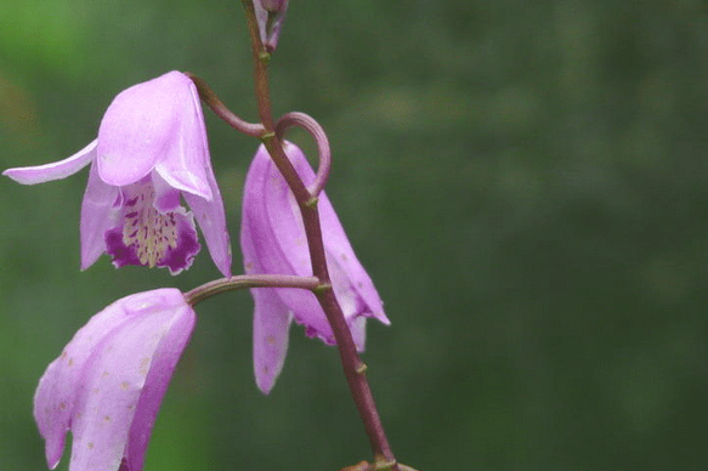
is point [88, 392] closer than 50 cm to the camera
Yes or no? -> Yes.
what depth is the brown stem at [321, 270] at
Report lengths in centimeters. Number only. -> 25.1
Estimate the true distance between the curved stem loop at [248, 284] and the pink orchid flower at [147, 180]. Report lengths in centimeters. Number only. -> 2.4
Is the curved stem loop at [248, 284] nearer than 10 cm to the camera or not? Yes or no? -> No.
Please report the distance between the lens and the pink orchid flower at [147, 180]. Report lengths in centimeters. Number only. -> 25.6
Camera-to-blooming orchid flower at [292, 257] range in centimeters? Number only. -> 26.7
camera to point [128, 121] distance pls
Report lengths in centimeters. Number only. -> 24.7
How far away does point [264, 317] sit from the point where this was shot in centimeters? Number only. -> 27.7
